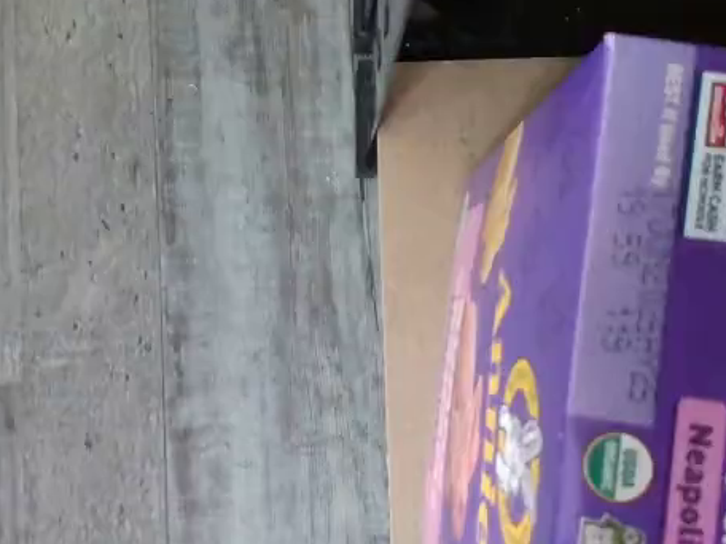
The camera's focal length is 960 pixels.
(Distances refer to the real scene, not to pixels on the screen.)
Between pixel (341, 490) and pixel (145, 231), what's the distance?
about 0.137 metres
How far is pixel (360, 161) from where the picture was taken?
about 0.404 metres
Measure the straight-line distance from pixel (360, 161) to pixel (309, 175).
about 0.024 metres
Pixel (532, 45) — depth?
about 0.330 metres
